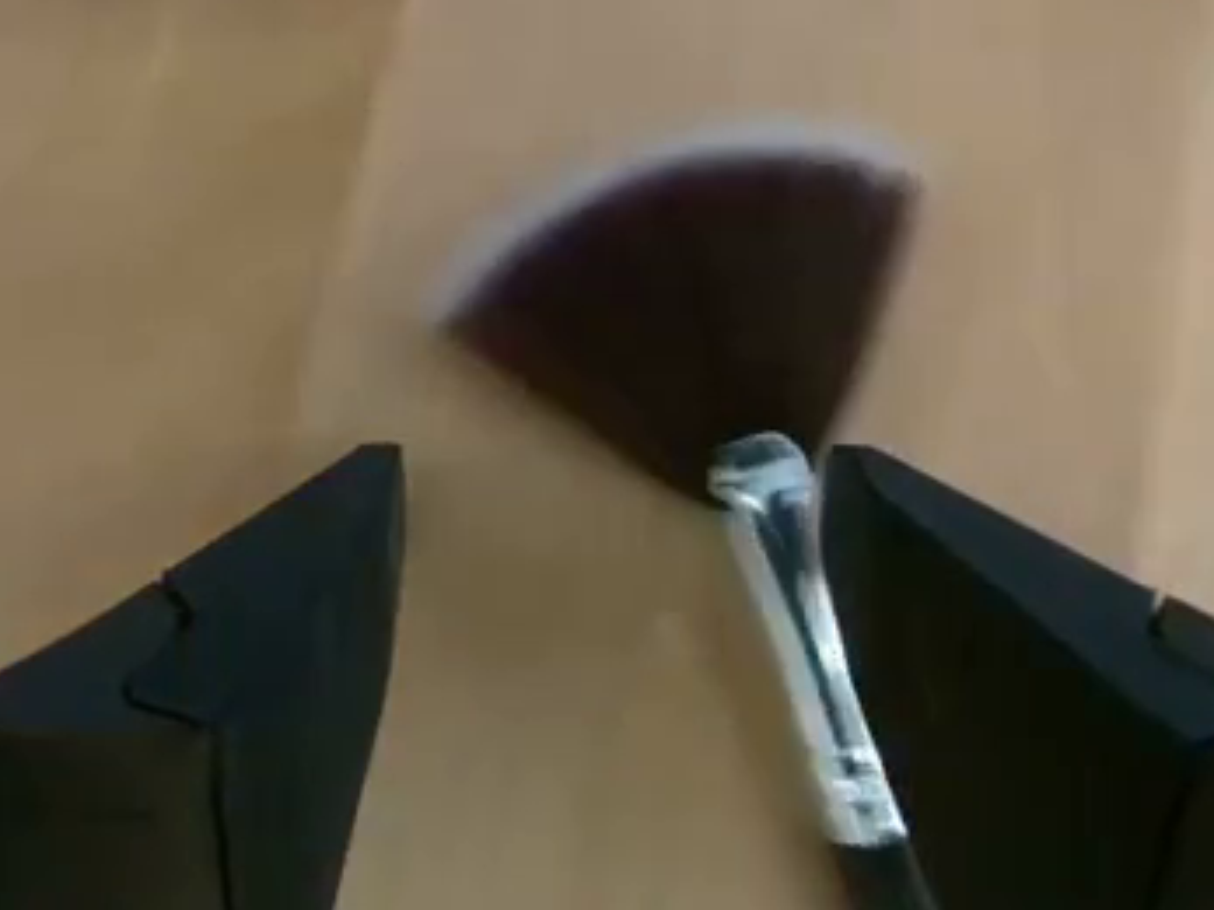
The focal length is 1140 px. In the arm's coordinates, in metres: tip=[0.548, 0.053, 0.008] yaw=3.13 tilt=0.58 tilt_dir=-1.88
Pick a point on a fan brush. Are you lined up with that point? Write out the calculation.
Fan brush: at (722, 344)
Where the gripper would land: (576, 499)
Gap right in the image ~ 0.015 m
Gap up in the image ~ 0.015 m
Image right, in the arm's axes = (cos(yaw), sin(yaw)) = (cos(3.13), sin(3.13)) = (-1.000, 0.012)
Image up, in the arm's axes = (-sin(yaw), cos(yaw)) = (-0.012, -1.000)
Move = gap right * image right + gap up * image up = 0.015 * (-1.000, 0.012) + 0.015 * (-0.012, -1.000) = (-0.015, -0.015) m
Target = tip + move = (0.548, 0.053) + (-0.015, -0.015) = (0.533, 0.038) m
Distance to move = sqrt((-0.015)**2 + (-0.015)**2) = 0.021 m
Lined up (within 0.02 m)? 0.021 >= 0.02, so no
